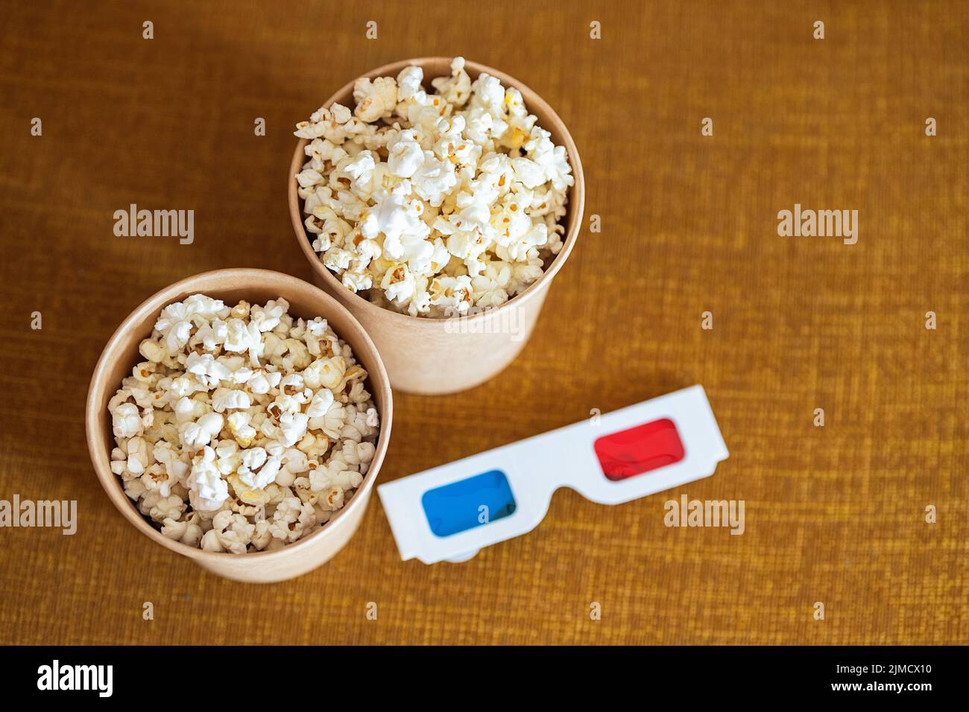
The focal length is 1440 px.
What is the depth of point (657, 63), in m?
0.633
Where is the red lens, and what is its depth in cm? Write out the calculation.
Pixel: (639, 450)
Edge pixels: (599, 460), (679, 439)
Size in pixels = √((679 − 599)² + (460 − 439)²) = 83 px
Physical size ≈ 3.4 cm
Depth = focal length × physical size ÷ size in pixels = 1440 × 3.4 ÷ 83 = 59.0 cm
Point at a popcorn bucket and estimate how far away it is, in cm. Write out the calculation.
Pixel: (458, 336)
Edge pixels: (434, 395), (475, 63)
Size in pixels = √((475 − 434)² + (395 − 63)²) = 335 px
Physical size ≈ 12.6 cm
Depth = focal length × physical size ÷ size in pixels = 1440 × 12.6 ÷ 335 = 54.2 cm
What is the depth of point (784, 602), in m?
0.588
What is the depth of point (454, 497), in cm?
57.7
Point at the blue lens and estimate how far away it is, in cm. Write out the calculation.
Pixel: (468, 503)
Edge pixels: (427, 515), (510, 489)
Size in pixels = √((510 − 427)² + (515 − 489)²) = 87 px
Physical size ≈ 3.5 cm
Depth = focal length × physical size ÷ size in pixels = 1440 × 3.5 ÷ 87 = 57.9 cm
